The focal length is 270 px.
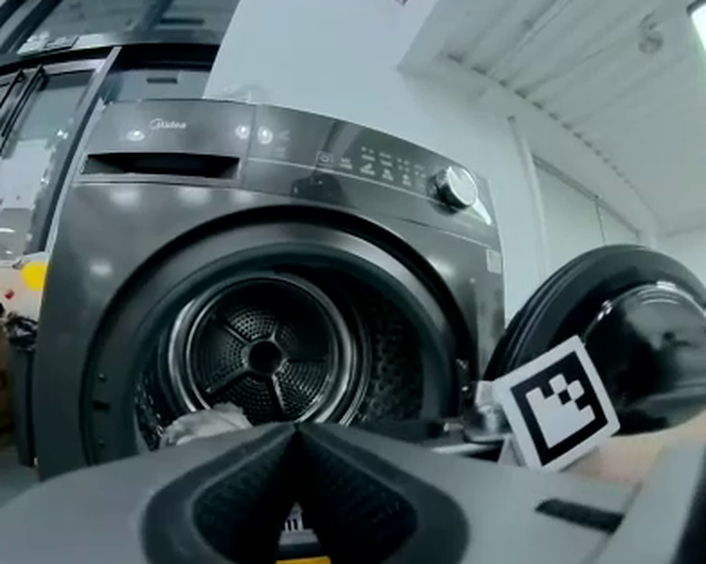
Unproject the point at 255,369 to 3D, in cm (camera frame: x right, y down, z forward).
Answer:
(-25.7, 23.9, 68.0)

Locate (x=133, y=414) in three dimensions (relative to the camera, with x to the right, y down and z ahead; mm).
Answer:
(-214, 136, 198)

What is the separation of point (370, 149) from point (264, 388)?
2.086 ft

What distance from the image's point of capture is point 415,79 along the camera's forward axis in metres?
1.742

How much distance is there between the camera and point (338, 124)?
1.059ft

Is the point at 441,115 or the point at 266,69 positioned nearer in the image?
the point at 266,69

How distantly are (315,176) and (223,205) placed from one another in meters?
0.106

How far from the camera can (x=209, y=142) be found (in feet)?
0.839

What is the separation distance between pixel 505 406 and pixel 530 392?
0.059 feet

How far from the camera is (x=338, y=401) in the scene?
2.436ft

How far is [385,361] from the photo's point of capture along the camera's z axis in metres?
0.712

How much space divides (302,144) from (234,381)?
0.620 meters

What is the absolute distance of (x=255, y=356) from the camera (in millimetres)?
685

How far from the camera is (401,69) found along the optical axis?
1707mm

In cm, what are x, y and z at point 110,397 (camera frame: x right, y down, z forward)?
(-23.6, 11.8, 18.8)

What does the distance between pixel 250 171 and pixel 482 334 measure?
358 mm

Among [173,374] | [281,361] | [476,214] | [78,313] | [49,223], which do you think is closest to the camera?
[78,313]

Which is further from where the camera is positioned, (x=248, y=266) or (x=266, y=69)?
(x=266, y=69)

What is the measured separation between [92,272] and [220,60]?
1.749 m

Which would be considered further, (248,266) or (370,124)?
(370,124)

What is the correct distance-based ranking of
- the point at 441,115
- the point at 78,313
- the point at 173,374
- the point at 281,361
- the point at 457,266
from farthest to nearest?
1. the point at 441,115
2. the point at 281,361
3. the point at 173,374
4. the point at 457,266
5. the point at 78,313

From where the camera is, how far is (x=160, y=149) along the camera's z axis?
236 mm

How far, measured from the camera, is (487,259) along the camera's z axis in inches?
15.54
